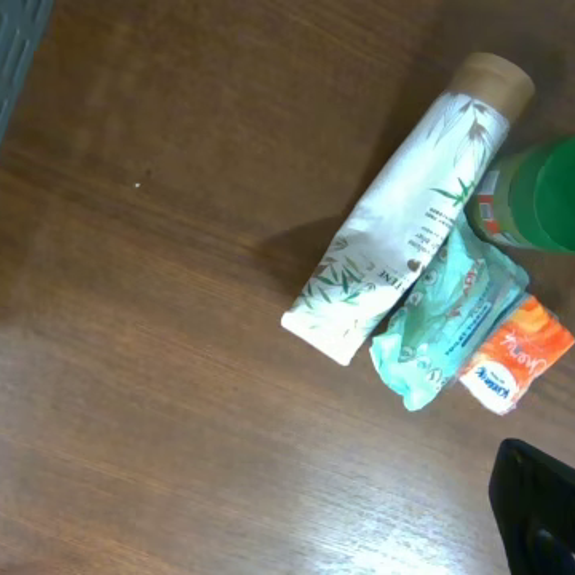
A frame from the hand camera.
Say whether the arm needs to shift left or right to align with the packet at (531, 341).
That's right.
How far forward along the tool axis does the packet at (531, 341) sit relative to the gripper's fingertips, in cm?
About 23 cm.
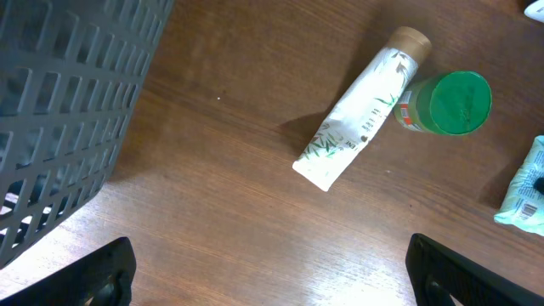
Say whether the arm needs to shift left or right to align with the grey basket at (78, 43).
That's left.
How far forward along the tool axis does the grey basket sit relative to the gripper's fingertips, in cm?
About 12 cm.
